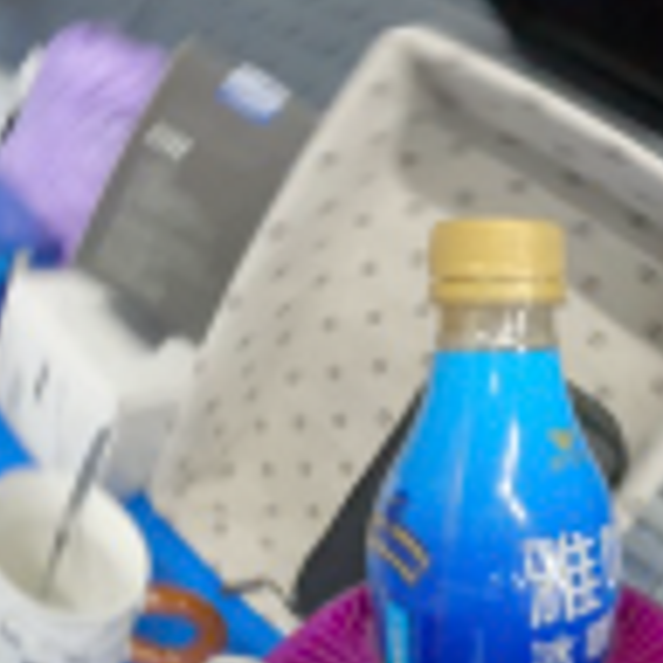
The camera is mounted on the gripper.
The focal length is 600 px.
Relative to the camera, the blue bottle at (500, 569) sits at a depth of 9.3 cm.
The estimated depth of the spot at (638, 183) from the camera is 26.1 cm.
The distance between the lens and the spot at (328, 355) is 41.2 cm.
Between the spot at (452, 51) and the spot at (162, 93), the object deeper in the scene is the spot at (162, 93).
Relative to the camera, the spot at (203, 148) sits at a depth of 41.1 cm.
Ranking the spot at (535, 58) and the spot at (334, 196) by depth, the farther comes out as the spot at (535, 58).
